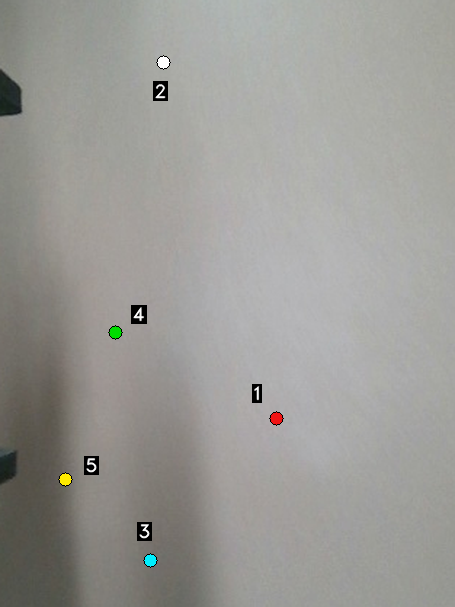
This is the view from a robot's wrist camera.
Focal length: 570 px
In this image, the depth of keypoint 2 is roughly thirty centimetres.
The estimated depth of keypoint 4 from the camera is twenty-six centimetres.
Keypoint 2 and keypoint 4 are fourteen centimetres apart.
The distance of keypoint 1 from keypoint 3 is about eight centimetres.
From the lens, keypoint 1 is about twenty-four centimetres away.
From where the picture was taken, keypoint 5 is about twenty-four centimetres away.
